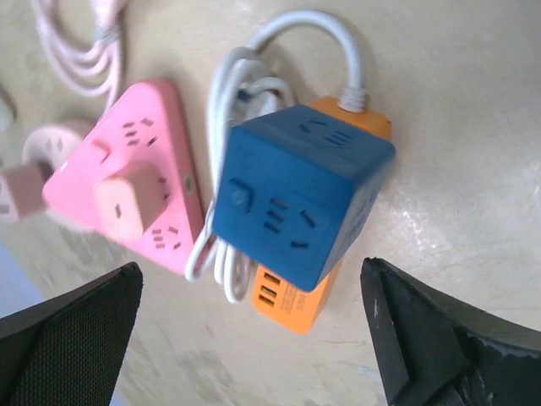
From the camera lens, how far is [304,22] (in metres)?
0.20

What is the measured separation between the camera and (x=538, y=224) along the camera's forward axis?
18.4cm

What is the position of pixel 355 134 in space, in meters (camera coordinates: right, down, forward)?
(0.039, -0.031, 0.167)

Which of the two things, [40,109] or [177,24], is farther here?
[40,109]

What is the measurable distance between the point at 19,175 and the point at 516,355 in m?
0.35

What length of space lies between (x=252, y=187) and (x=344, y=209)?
40mm

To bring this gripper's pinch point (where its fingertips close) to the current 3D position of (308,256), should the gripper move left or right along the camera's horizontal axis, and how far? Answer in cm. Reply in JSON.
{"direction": "right", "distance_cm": 2.1}

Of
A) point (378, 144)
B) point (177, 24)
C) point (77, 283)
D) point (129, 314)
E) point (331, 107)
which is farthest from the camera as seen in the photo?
point (77, 283)

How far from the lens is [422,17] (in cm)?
17.5

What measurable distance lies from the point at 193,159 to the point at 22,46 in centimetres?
20.7

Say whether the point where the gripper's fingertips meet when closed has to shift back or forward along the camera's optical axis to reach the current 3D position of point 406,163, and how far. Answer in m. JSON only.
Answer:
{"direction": "forward", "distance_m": 0.057}

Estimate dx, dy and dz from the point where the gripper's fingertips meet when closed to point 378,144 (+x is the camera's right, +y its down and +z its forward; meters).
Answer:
(0.055, -0.052, 0.017)

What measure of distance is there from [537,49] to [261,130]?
129 mm

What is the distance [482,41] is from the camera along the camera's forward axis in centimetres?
16.7

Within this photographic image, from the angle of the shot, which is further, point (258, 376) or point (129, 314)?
point (258, 376)

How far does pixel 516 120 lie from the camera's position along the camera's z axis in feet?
0.56

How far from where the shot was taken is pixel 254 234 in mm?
160

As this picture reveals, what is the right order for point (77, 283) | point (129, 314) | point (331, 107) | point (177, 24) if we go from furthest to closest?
1. point (77, 283)
2. point (177, 24)
3. point (331, 107)
4. point (129, 314)

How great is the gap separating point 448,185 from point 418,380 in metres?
0.13

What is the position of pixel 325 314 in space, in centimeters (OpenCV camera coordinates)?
(4.3, 8.6, 27.8)

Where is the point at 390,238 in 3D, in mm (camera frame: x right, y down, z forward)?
(76, 23, 227)

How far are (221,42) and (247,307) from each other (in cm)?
21.4

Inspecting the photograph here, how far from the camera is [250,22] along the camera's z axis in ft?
0.72

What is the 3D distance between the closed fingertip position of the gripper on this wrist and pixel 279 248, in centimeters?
1.3

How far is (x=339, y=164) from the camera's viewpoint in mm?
139

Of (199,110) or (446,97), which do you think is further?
(199,110)

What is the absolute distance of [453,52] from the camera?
174 mm
